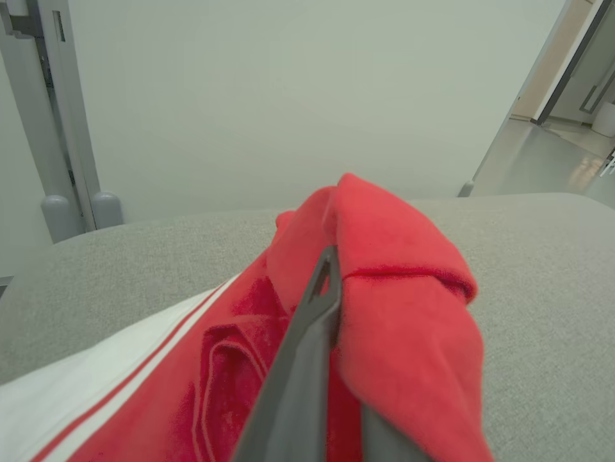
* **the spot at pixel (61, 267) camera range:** 29 centimetres
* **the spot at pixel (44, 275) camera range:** 28 centimetres
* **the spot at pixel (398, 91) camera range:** 66 centimetres
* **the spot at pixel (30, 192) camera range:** 51 centimetres
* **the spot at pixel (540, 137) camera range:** 294 centimetres
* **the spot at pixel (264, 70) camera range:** 53 centimetres
